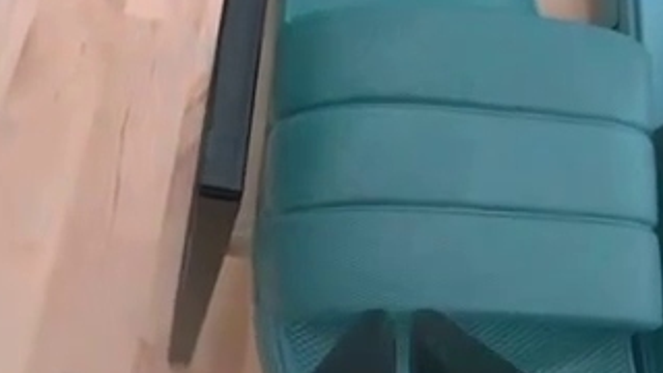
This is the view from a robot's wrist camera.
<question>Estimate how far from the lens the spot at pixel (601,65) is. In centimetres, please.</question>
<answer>about 15.9 centimetres</answer>
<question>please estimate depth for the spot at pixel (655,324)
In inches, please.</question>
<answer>about 6.0 inches</answer>
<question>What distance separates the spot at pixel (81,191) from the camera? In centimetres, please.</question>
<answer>about 34.1 centimetres</answer>
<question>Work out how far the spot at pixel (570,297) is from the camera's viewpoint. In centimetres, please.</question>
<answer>about 14.6 centimetres</answer>
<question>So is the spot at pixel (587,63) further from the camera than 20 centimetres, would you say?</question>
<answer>no</answer>
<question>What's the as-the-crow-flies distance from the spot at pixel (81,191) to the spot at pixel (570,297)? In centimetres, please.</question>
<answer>about 26.5 centimetres</answer>
